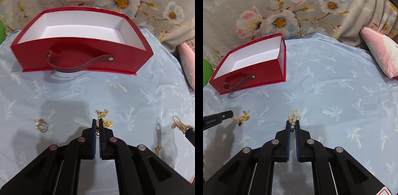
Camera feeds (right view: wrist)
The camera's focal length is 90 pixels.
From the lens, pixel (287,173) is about 13.6 centimetres away.
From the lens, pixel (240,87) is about 27.0 centimetres away.
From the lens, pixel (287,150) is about 7.0 centimetres away.
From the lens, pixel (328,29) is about 42.9 centimetres away.
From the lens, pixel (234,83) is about 27.8 centimetres away.
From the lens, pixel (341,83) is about 28.2 centimetres away.
